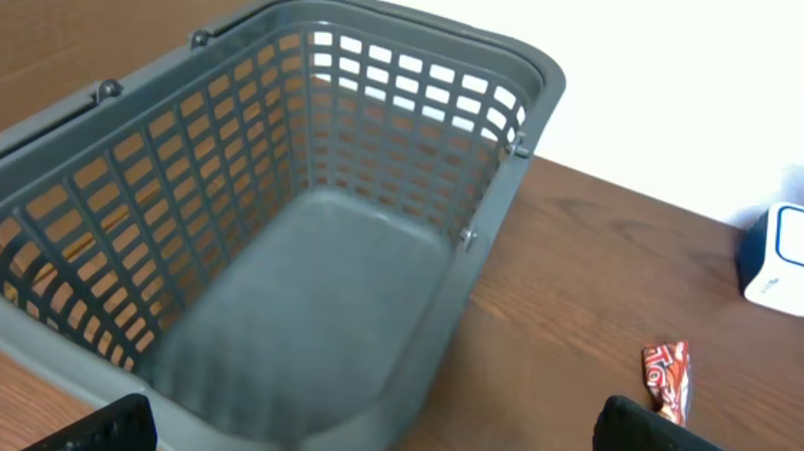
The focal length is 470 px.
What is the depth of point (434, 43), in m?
0.456
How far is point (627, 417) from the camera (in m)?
0.085
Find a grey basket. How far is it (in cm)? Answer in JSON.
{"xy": [207, 240], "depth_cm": 49.5}
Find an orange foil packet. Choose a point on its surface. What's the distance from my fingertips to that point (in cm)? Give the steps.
Where the fingertips would meet: at (367, 421), depth ≈ 9.5 cm
Orange foil packet: at (664, 357), depth ≈ 50.3 cm
Forward = object depth - fingertip depth = 50.3 - 9.5 = 40.8 cm
Right of the fingertips ≈ 32.1 cm
Down from the fingertips ≈ 7.6 cm
Distance = √(forward² + right² + down²) = √(40.8² + 32.1² + 7.6²) = 52.5 cm
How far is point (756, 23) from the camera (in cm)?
53.3
